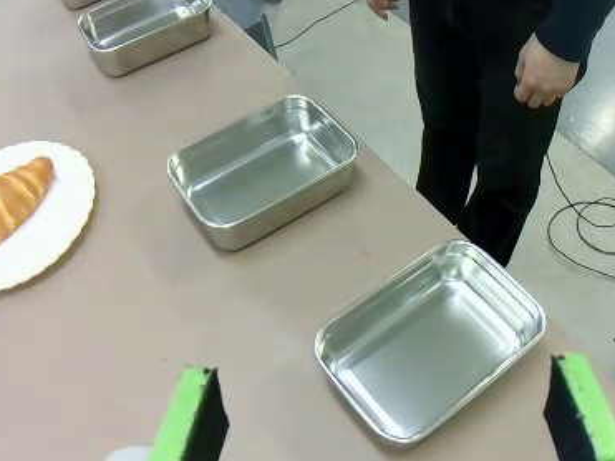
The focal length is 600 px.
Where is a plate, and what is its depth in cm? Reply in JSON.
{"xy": [52, 228], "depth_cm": 61.4}
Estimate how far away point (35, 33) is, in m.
0.87
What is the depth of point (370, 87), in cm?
215.5
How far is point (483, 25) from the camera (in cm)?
92.4
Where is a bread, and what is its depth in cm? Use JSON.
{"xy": [12, 194], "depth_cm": 61.1}
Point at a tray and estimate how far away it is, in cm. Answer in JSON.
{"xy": [436, 335], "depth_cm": 55.6}
